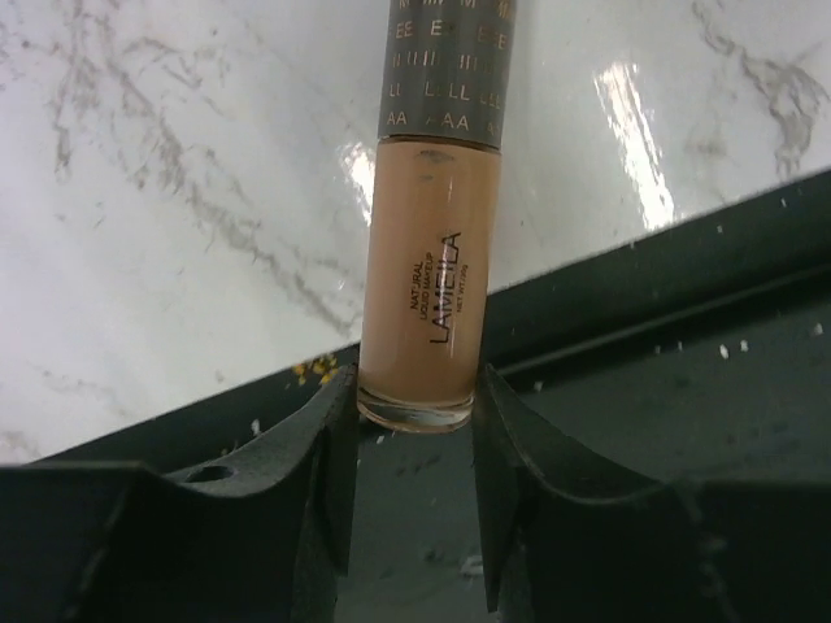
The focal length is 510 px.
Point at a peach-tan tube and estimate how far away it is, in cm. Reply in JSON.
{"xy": [448, 48], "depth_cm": 12.0}
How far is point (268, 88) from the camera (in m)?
0.15
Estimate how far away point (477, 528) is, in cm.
19.1
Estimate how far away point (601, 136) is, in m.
0.14
